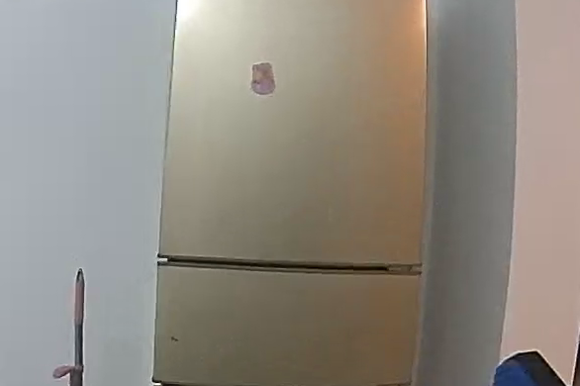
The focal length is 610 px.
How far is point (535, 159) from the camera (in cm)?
130.3
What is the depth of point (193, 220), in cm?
113.6
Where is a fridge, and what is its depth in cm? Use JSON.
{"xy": [289, 277], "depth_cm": 114.9}
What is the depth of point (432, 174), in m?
1.75
